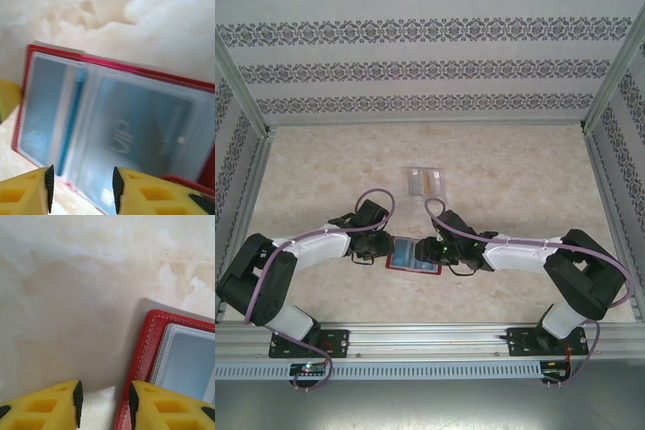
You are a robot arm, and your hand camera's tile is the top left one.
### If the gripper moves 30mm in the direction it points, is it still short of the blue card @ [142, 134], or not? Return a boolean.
False

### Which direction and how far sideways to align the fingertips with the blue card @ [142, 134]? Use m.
Right 0.035m.

